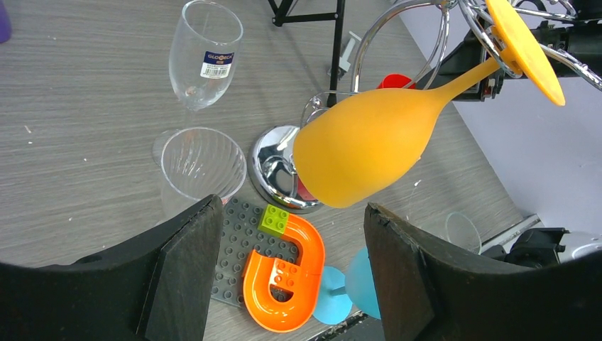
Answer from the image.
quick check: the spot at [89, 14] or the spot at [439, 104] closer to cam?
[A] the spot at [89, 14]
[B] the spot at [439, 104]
B
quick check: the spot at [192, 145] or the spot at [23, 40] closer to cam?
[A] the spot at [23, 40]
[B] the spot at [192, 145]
B
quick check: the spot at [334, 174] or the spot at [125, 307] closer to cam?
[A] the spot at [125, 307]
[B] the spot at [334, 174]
A
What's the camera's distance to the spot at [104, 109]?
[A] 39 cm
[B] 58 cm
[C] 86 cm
A
